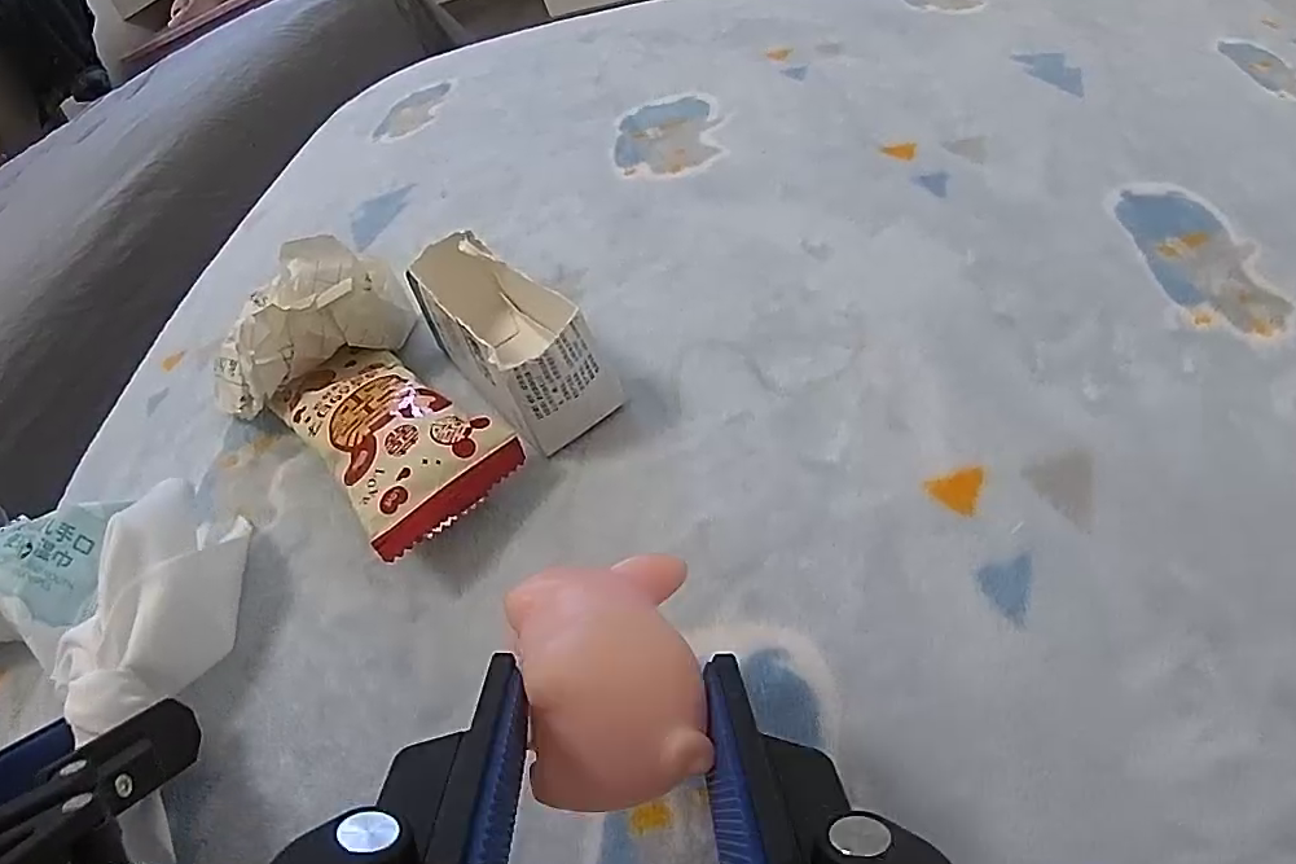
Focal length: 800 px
**Quick one: is the pink toy pig under 4.5 cm wide? Format: JSON**
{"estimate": true}

**Depth of the blanket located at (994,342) from the viewer, in centimetres? No need to be exact. Format: JSON**
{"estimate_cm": 21}

**Report the depth value at the pink toy pig. I need it in centimetres. No need to be exact. Format: JSON**
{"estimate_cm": 10}

**Say the depth of the dark chair. I need it in centimetres. No need to be exact. Format: JSON**
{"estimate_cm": 132}

